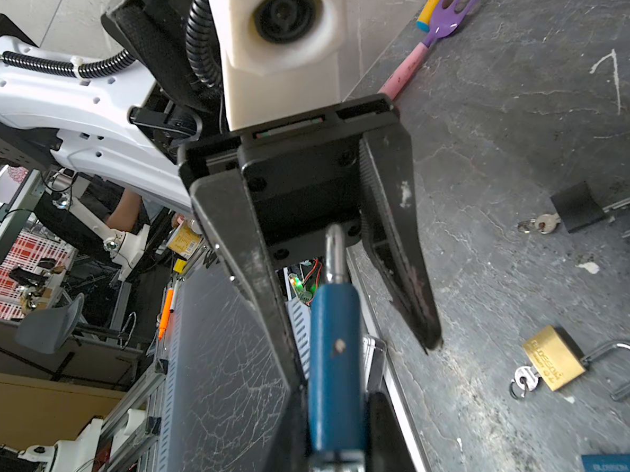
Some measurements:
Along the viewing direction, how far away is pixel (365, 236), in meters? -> It's roughly 0.182 m from the lens.
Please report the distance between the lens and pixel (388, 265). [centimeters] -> It's about 16.0 cm away.
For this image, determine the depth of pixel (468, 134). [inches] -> 15.5 in or so.
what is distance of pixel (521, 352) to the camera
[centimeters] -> It's 27.8 cm away.
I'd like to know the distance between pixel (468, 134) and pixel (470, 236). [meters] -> approx 0.122 m
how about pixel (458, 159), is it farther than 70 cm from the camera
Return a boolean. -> False
